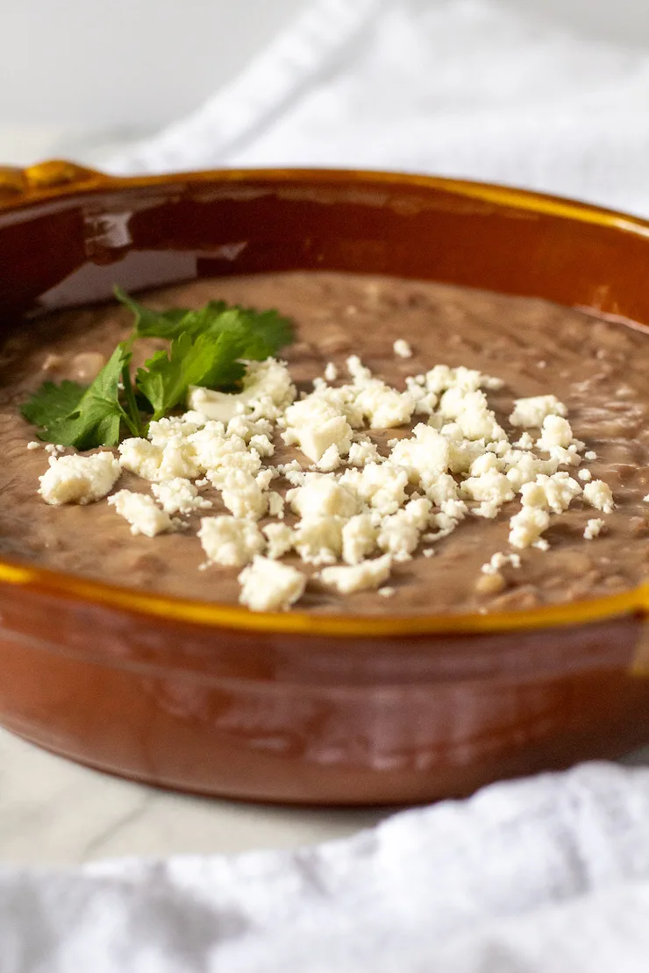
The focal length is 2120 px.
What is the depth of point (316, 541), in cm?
40.0
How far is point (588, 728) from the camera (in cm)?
37.5
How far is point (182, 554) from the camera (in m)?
0.40
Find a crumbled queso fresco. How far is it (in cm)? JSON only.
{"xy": [344, 474], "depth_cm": 42.9}
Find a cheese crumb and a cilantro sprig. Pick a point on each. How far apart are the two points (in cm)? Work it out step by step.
Cheese crumb: pixel (79, 478), depth ≈ 41.8 cm
Cilantro sprig: pixel (160, 374), depth ≈ 46.0 cm
Offset across the image ≈ 2.6 cm
Depth offset = 46.0 - 41.8 = 4.2 cm
Straight-line distance = sqrt(offset across the image^2 + depth offset^2) = sqrt(2.6^2 + 4.2^2) = 4.9 cm
